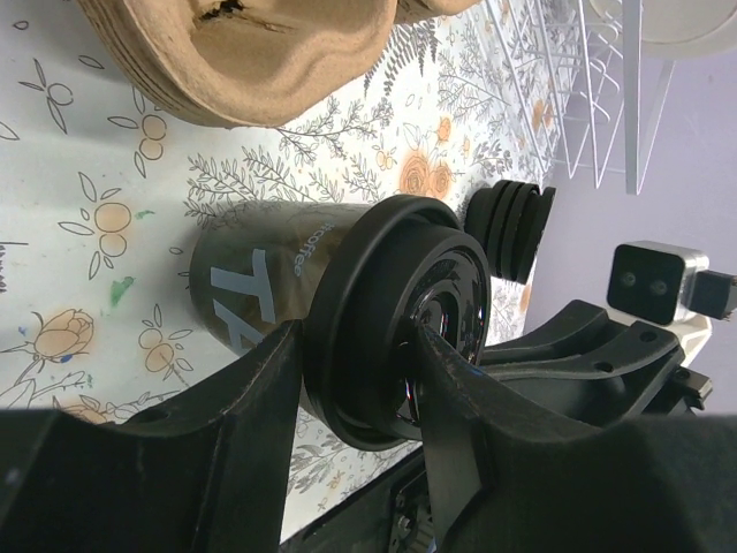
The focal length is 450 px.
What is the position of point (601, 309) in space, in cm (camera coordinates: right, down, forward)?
(13.4, 1.6, 24.7)

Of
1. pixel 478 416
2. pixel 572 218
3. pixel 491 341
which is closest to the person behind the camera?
pixel 478 416

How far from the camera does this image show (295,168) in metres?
0.23

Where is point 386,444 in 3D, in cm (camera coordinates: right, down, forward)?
(0.9, 5.4, 14.8)

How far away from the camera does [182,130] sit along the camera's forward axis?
0.18 meters

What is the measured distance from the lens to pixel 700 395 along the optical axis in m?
0.21

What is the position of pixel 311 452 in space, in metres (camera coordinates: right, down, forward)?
(-0.031, 0.110, 0.288)

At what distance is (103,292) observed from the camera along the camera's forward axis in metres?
0.16

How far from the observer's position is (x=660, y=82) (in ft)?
1.71

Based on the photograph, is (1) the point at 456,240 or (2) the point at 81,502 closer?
(2) the point at 81,502

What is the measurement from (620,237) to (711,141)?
0.15 meters

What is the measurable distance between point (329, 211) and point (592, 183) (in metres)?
0.58

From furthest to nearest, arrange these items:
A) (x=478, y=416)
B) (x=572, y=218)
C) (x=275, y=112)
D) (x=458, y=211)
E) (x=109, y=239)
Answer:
(x=572, y=218)
(x=458, y=211)
(x=109, y=239)
(x=275, y=112)
(x=478, y=416)

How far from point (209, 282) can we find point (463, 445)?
0.460ft

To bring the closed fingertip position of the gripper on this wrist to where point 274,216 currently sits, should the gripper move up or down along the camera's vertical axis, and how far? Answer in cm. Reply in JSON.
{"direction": "up", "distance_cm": 4.3}

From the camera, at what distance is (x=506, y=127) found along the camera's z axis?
0.45 meters

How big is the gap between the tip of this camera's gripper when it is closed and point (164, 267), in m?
0.09

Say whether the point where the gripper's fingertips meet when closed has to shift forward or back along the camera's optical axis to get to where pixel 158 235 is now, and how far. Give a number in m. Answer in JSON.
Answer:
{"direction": "forward", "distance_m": 0.027}

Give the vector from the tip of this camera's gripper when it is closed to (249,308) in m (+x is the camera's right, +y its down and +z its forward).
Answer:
(-0.039, -0.008, 0.016)

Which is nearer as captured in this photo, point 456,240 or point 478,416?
point 478,416

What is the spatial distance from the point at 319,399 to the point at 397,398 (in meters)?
0.02

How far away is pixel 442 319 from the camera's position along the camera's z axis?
0.16 meters

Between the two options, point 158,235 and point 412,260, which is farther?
point 158,235

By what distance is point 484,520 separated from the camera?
0.211ft

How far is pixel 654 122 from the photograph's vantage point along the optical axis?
1.688 feet

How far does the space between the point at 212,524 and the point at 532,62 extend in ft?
1.72

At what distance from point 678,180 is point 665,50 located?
0.19 metres
